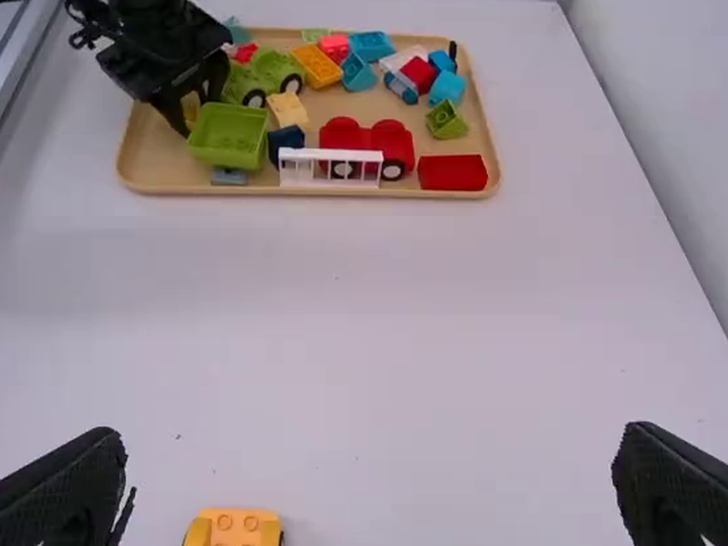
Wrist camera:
In the real scene, pixel [252, 233] and pixel [227, 86] are separated by 182 mm, point to point.
In the real scene, pixel [662, 341] and pixel [504, 508] are separated by 216 mm, point to point.
For pixel [252, 233] versus pixel [504, 508], closer to the camera is pixel [504, 508].
Weighing pixel [227, 86] against pixel [151, 325] for camera distance, the nearer is pixel [151, 325].
From the viewpoint of this photo, pixel [662, 341] is 456 mm away.
